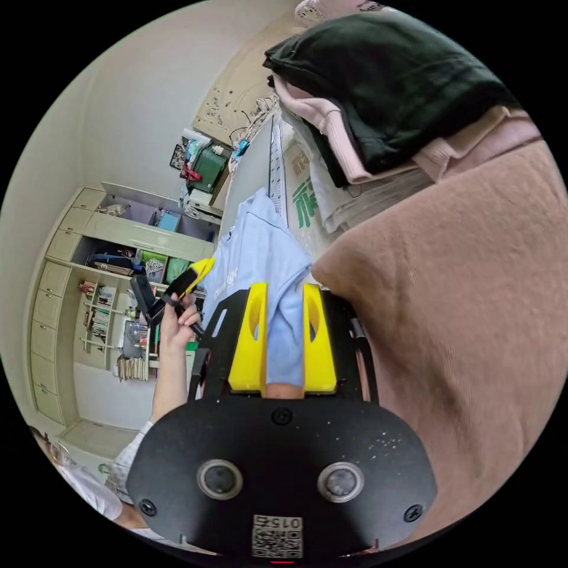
farther from viewpoint the spot at (x=187, y=229) vs the spot at (x=158, y=244):
the spot at (x=187, y=229)
distance camera to the spot at (x=289, y=149):
0.45 m
the spot at (x=165, y=204) distance to camera:
2.23 m
farther from viewpoint the spot at (x=240, y=151) vs the spot at (x=152, y=248):
the spot at (x=152, y=248)
the spot at (x=132, y=309) depth estimate:
1.96 m
the spot at (x=152, y=248) to the spot at (x=165, y=204) straight line:
0.83 m
